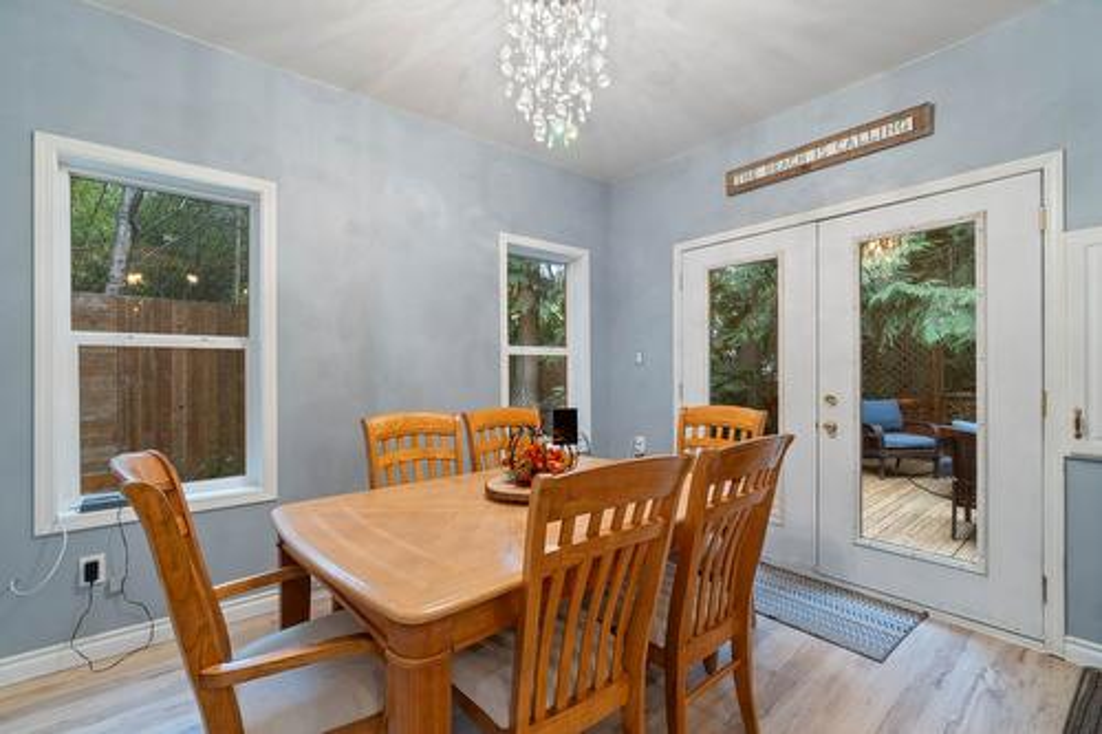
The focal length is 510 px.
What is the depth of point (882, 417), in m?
2.67
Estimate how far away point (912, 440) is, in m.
2.59
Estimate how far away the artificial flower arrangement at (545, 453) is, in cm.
182.3
